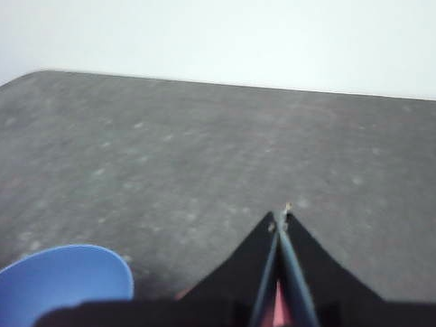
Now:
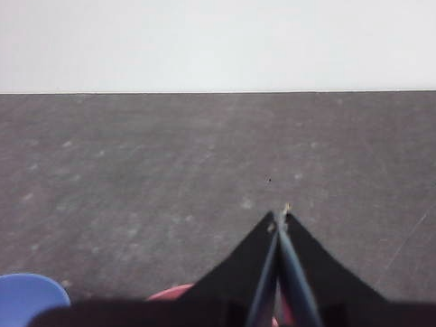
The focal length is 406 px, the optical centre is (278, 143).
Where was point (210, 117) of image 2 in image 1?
[273, 113]
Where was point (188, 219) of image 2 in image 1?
[244, 210]
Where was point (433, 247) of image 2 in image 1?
out of view
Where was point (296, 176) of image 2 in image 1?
[355, 181]
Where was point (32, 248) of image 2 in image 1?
[99, 221]
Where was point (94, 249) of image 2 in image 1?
[155, 229]
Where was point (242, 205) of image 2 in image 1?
[298, 203]
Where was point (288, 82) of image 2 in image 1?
[353, 84]
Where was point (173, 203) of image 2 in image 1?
[232, 194]
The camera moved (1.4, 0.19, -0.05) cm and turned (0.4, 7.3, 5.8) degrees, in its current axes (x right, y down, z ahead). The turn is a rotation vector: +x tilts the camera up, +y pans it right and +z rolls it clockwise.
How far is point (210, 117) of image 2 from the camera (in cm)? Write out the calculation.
In image 1: (273, 113)
Lens distortion: small
Corrected for the turn = (273, 113) rotated by (-0.4, -7.3, -5.8) degrees = (218, 119)
Parallax in x = 218 - 210 = 8 px, too small to triangulate
Depth by eye ~ 74.5 cm
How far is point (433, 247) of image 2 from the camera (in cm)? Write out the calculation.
In image 1: out of view, so can't triangulate
Depth by eye ~ 45.0 cm
